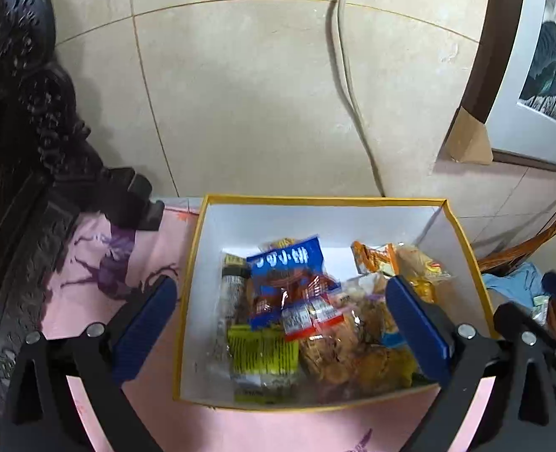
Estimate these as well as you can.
Estimate the camera's range to the surface at 226,19. Roughly is fine.
226 mm
Is it the surface at 98,190 or the surface at 411,43 that's closer to the camera?
the surface at 411,43
distance camera the surface at 297,287
Roughly is fine.
282 mm
Please tell me the depth of the surface at 378,337 as seen from the camera. Roughly is fine.
259 mm
What depth would a depth sensor at the camera report for the surface at 475,77? Roughly is fine.
246 mm
depth of the surface at 388,73
Roughly is fine.
278 mm
Give the 3D distance separating the surface at 98,190 and the surface at 411,43. Roughly is fine.
498 mm
